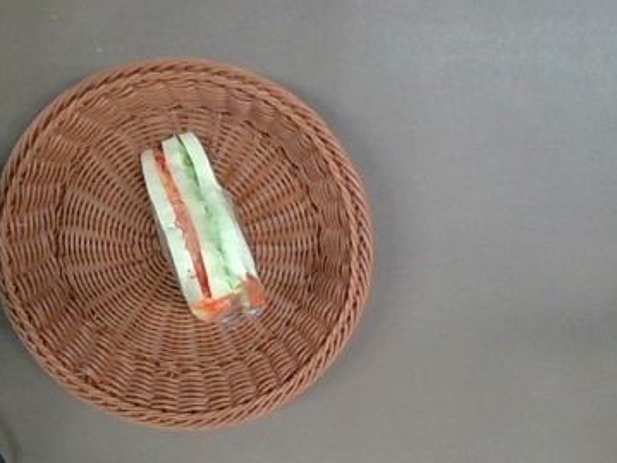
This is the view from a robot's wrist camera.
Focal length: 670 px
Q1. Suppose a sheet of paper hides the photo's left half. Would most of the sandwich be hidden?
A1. Yes.

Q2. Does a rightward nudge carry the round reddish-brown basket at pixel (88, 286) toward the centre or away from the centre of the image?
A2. Toward the centre.

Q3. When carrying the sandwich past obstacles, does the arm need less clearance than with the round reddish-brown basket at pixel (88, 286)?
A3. Yes.

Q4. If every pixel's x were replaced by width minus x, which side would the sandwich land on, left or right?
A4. Right.

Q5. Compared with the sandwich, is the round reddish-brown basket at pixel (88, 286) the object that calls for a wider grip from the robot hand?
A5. Yes.

